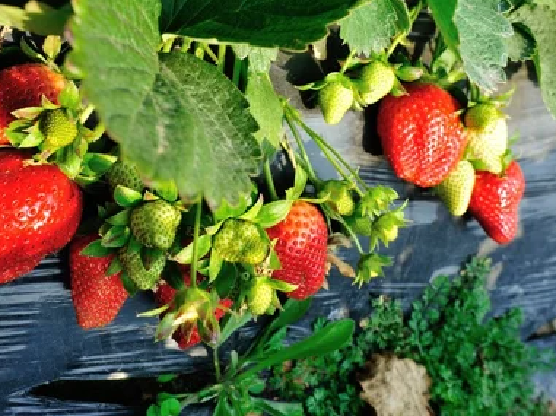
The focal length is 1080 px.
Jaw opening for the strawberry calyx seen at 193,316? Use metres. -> 0.025 m
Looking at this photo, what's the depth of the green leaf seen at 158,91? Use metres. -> 0.289 m
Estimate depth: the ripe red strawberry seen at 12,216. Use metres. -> 0.359 m
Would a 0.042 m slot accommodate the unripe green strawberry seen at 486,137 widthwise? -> Yes
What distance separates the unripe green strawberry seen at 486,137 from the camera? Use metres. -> 0.443 m
